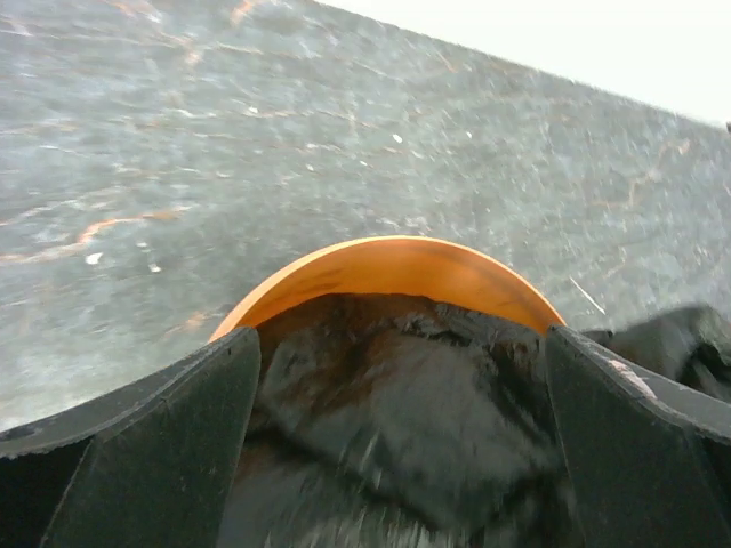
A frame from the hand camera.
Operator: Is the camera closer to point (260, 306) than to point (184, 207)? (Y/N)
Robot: Y
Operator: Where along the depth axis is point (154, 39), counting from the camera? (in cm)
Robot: Close to 48.7 cm.
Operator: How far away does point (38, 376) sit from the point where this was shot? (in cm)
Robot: The depth is 40.2 cm.
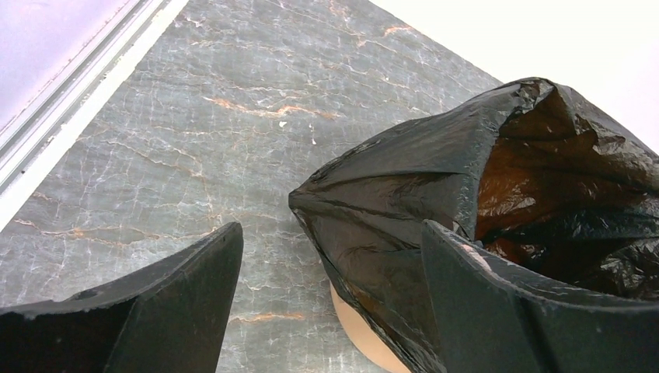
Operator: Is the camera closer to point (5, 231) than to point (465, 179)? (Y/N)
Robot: N
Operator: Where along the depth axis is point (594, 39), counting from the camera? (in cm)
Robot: Close to 57.2 cm.
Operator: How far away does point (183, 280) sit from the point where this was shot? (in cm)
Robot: The depth is 9.0 cm.
